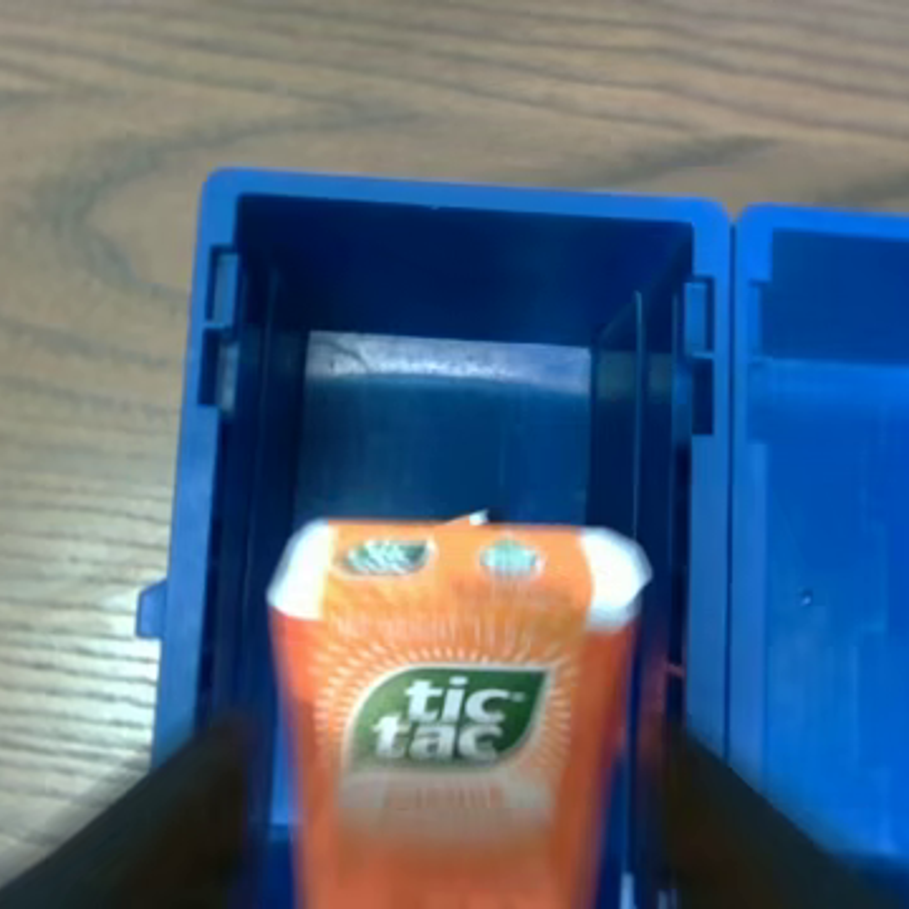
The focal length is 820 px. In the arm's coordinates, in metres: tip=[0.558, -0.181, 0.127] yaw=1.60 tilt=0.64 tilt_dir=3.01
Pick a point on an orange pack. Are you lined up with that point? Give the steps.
Orange pack: at (453, 627)
Where the gripper would land if it went straight down: (434, 759)
Gap right in the image ≈ 0.000 m
Gap up in the image ≈ 0.017 m
Image right, in the arm's axes = (cos(yaw), sin(yaw)) = (cos(1.60), sin(1.60)) = (-0.029, 1.000)
Image up, in the arm's axes = (-sin(yaw), cos(yaw)) = (-1.000, -0.029)
Move = gap right × image right + gap up × image up = 0.000 × (-0.029, 1.000) + 0.017 × (-1.000, -0.029) = (-0.017, 0.000) m
Target = tip + move = (0.558, -0.181) + (-0.017, 0.000) = (0.541, -0.181) m
Length of the move = √((-0.017)² + 0.000²) = 0.017 m
Lined up (within 0.02 m)? 0.017 < 0.02, so yes
